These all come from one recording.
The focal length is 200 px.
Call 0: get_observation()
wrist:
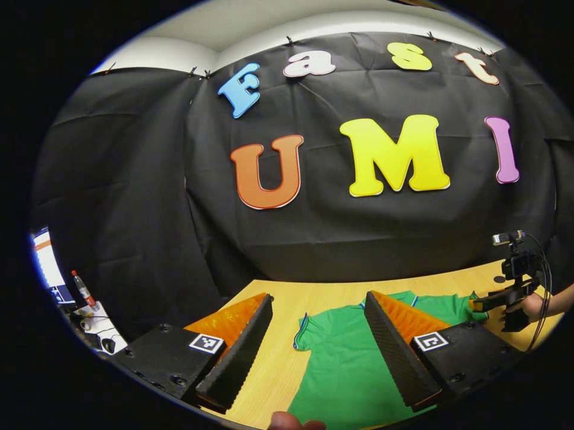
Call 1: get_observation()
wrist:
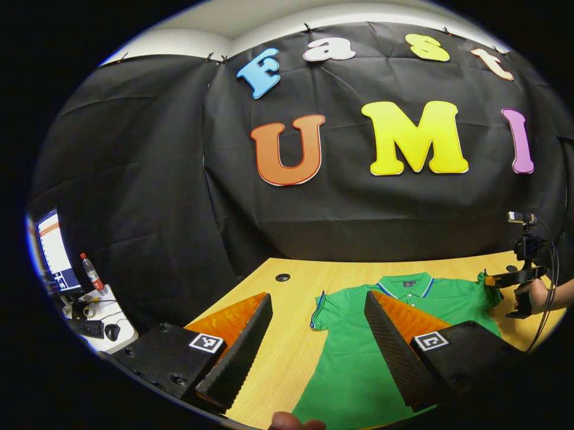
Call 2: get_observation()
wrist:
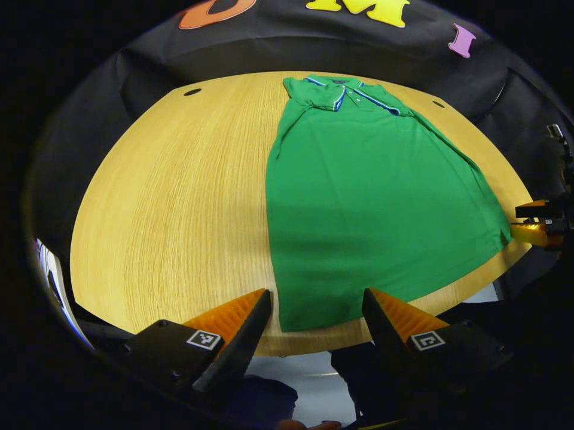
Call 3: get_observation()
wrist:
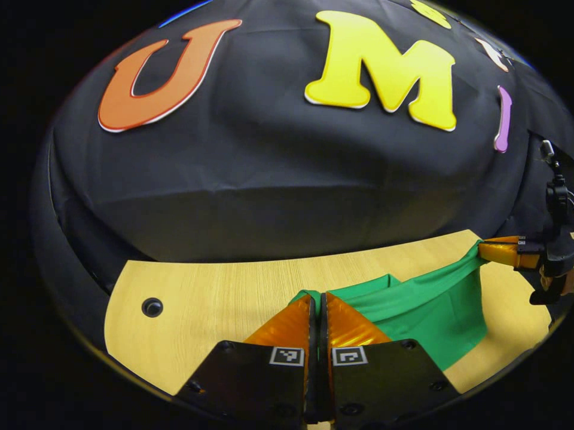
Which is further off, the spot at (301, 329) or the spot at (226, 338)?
the spot at (226, 338)

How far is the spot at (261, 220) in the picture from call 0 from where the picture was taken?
28.1 inches

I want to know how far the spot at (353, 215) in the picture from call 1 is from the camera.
24.0 inches

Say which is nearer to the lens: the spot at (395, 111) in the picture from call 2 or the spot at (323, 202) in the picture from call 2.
the spot at (323, 202) in the picture from call 2

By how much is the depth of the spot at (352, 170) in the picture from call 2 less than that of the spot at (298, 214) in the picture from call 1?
19.1 inches

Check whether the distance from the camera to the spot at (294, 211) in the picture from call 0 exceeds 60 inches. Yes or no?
no

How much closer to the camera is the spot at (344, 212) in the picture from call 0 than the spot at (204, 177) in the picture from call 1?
7.4 inches

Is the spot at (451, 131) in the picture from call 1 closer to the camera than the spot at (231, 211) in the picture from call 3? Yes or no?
no

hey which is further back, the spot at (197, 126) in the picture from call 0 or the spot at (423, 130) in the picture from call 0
the spot at (197, 126) in the picture from call 0

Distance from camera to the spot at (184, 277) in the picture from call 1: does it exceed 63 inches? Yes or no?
no

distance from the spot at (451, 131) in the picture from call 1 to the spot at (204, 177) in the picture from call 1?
38.4 inches

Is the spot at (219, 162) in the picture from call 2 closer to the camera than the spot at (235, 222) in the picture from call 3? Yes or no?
yes

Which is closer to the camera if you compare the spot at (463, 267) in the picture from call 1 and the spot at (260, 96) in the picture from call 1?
the spot at (463, 267) in the picture from call 1

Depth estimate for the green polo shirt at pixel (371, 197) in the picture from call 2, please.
7.6 inches

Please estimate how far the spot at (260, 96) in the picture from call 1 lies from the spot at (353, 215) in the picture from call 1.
27.4 inches

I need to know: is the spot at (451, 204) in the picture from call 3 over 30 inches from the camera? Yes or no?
no

